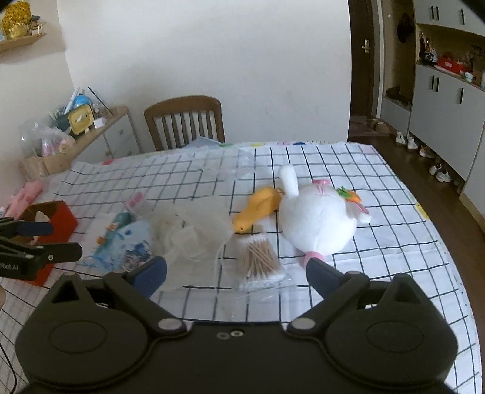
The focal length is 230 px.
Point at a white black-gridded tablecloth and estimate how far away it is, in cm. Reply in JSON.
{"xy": [379, 242], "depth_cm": 28.6}
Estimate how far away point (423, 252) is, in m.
0.253
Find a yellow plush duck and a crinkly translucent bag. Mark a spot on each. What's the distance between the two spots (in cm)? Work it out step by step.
Yellow plush duck: at (258, 208), depth ≈ 35.0 cm
Crinkly translucent bag: at (185, 230), depth ≈ 28.8 cm
Gap across the image ≈ 10.3 cm
Depth gap = 35.0 - 28.8 = 6.2 cm
Total distance = √(gap across the image² + depth gap²) = √(10.3² + 6.2²) = 12.0 cm
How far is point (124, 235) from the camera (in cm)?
30.8
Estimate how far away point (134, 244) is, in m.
0.299
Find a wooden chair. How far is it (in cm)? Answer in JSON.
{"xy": [185, 121], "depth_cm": 114.7}
